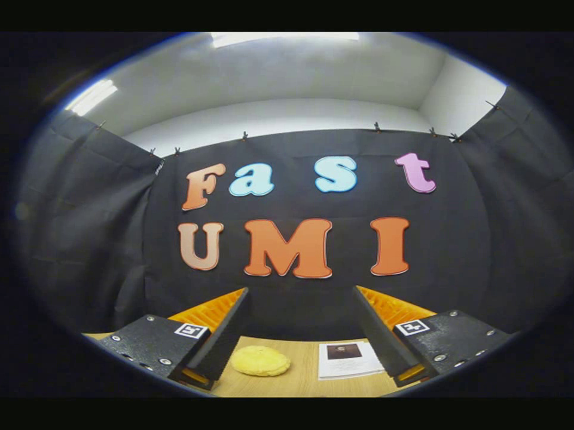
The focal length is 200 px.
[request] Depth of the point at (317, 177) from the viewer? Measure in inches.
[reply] 30.1
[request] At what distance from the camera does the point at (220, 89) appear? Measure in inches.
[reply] 49.4
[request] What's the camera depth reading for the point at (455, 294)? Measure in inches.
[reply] 21.3
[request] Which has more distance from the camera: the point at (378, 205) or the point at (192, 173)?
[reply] point at (192, 173)
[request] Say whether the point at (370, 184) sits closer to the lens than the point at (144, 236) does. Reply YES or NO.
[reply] YES
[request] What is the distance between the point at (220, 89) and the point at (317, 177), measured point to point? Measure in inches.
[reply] 53.1
